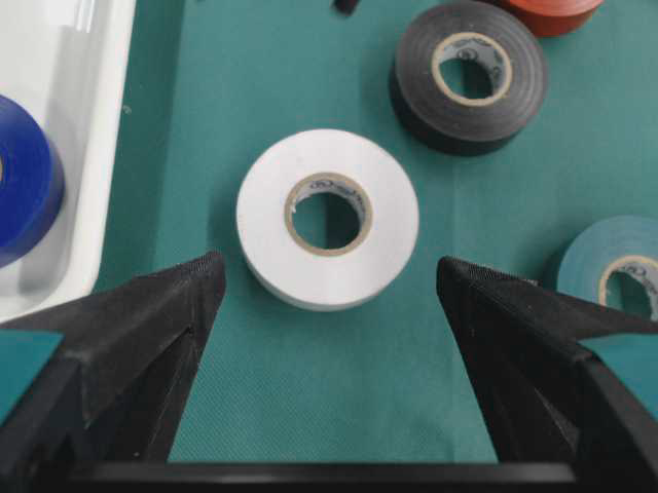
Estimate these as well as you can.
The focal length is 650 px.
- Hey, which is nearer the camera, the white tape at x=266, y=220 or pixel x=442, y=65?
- the white tape at x=266, y=220
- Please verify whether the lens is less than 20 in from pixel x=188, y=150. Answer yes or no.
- yes
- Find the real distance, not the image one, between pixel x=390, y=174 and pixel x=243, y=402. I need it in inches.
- about 4.4 in
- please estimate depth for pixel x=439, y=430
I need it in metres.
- about 0.267 m
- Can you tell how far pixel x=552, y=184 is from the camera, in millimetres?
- about 300 mm
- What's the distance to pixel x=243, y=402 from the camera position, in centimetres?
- about 26.3 cm
